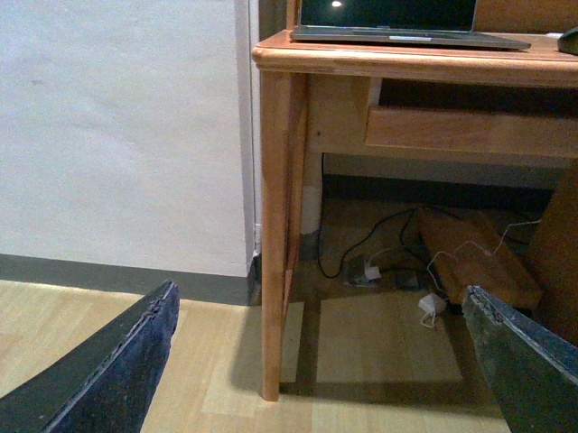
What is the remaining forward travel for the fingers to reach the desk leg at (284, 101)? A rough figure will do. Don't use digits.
Thirty-nine centimetres.

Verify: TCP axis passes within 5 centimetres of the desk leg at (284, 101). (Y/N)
Y.

